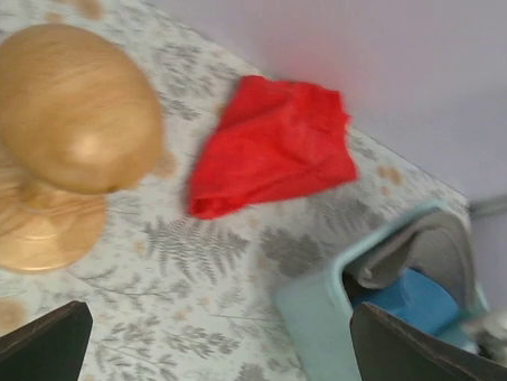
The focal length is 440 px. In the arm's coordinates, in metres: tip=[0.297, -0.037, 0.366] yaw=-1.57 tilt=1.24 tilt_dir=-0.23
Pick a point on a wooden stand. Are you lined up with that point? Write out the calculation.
Wooden stand: pixel (76, 111)
Where the gripper would land if lowered vertically: (28, 359)
Offset right in the image: about -0.030 m (as if seen from straight overhead; perspective puts the point's pixel right of the landing spot)
Offset up in the image: about 0.137 m
Image right, in the arm's axes = (cos(yaw), sin(yaw)) = (cos(-1.57), sin(-1.57)) = (0.001, -1.000)
Image up, in the arm's axes = (-sin(yaw), cos(yaw)) = (1.000, 0.001)
Move = offset right * image right + offset up * image up = -0.030 * (0.001, -1.000) + 0.137 * (1.000, 0.001) = (0.137, 0.030) m
Goal = tip + move = (0.297, -0.037) + (0.137, 0.030) = (0.434, -0.007) m
Length of the move = sqrt(0.137^2 + 0.030^2) = 0.140 m
Lined up (within 0.02 m)? 0.140 >= 0.02, so no
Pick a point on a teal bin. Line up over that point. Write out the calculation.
Teal bin: pixel (312, 304)
Where the gripper would land if lowered vertically: (28, 359)
Offset right in the image: about 0.303 m
Offset up in the image: about 0.073 m
Image right, in the arm's axes = (cos(yaw), sin(yaw)) = (cos(-1.57), sin(-1.57)) = (0.001, -1.000)
Image up, in the arm's axes = (-sin(yaw), cos(yaw)) = (1.000, 0.001)
Move = offset right * image right + offset up * image up = 0.303 * (0.001, -1.000) + 0.073 * (1.000, 0.001) = (0.073, -0.303) m
Goal = tip + move = (0.297, -0.037) + (0.073, -0.303) = (0.370, -0.340) m
Length of the move = sqrt(0.073^2 + (-0.303)^2) = 0.312 m
Lined up to begin with (within 0.02 m)? 0.312 >= 0.02, so no
